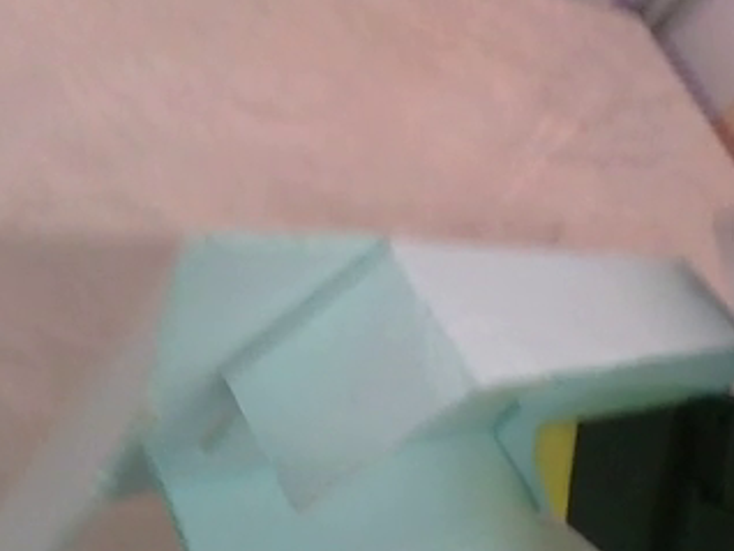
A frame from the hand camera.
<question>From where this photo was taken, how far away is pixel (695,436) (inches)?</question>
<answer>The camera is 10.5 in from pixel (695,436).</answer>
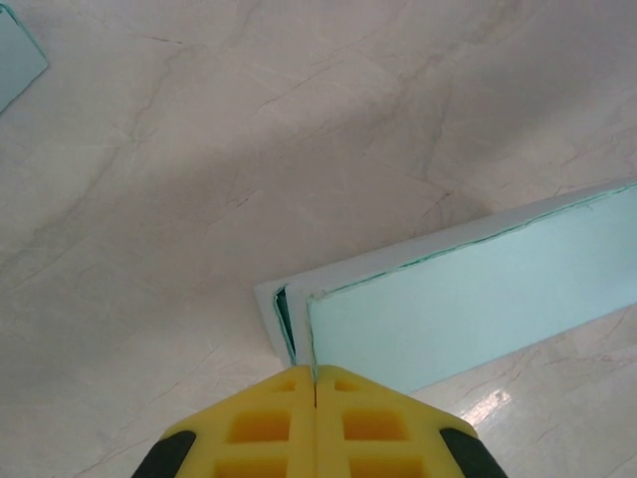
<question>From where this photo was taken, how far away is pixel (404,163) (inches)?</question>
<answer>The camera is 9.6 in from pixel (404,163).</answer>
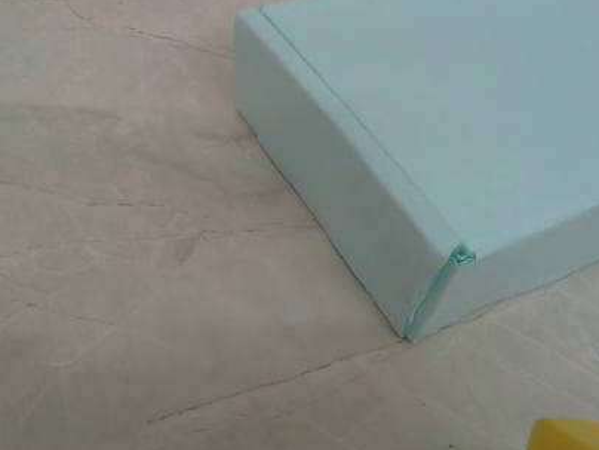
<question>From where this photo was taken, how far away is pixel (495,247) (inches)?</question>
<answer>The camera is 5.4 in from pixel (495,247).</answer>
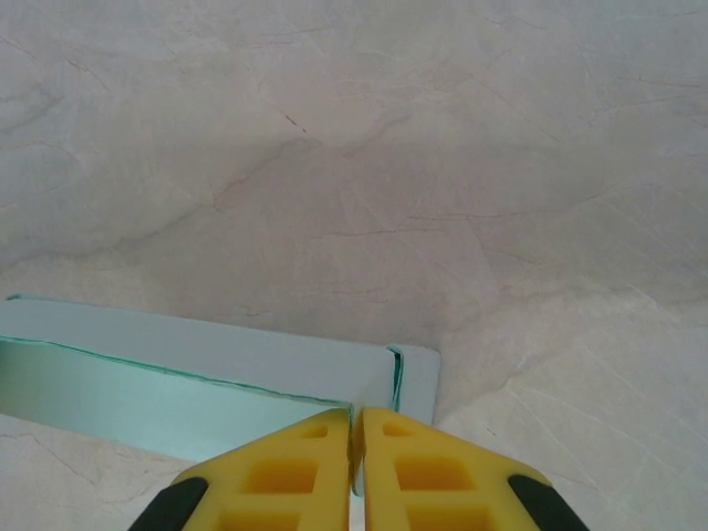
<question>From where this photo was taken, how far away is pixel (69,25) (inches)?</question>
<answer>The camera is 12.7 in from pixel (69,25).</answer>
